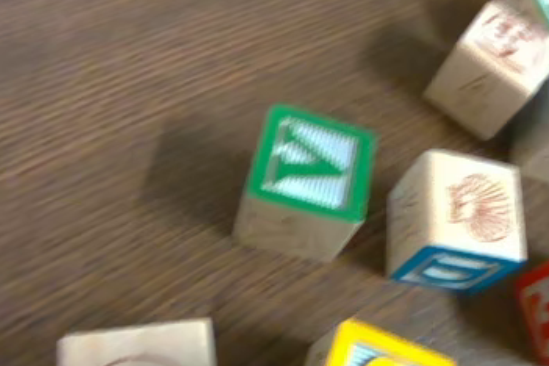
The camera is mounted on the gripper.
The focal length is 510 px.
The span of the green-faced cube at column 302, row 213 from edge to edge is 3.2 centimetres.
The green-faced cube at column 302, row 213 sits 13.1 centimetres from the camera.
